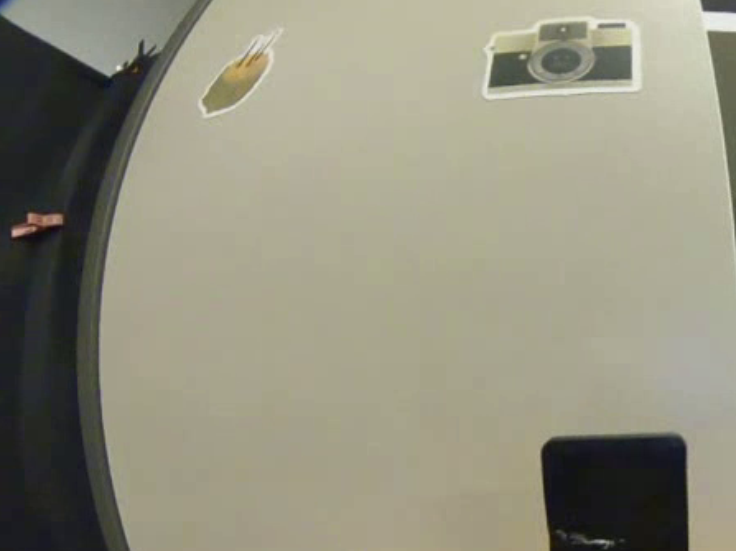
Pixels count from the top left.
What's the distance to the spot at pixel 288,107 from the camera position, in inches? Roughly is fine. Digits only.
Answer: 8
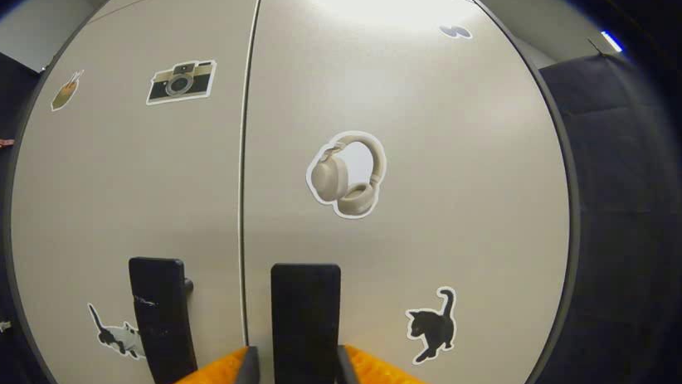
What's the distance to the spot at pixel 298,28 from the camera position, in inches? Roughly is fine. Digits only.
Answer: 8
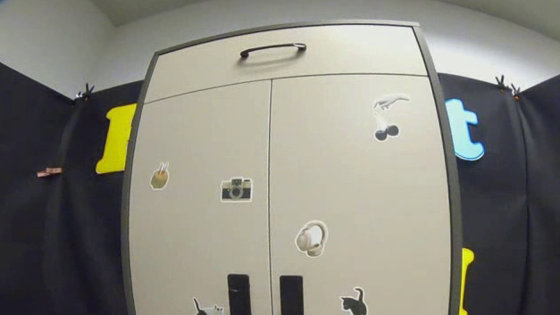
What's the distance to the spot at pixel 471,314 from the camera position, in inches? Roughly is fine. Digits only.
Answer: 27
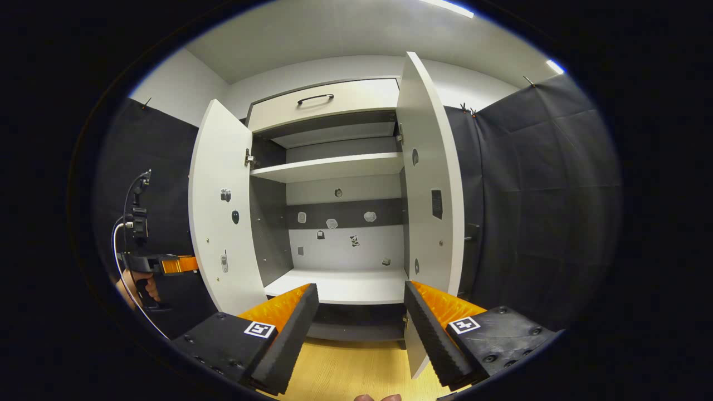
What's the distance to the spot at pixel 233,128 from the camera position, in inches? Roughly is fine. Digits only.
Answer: 14
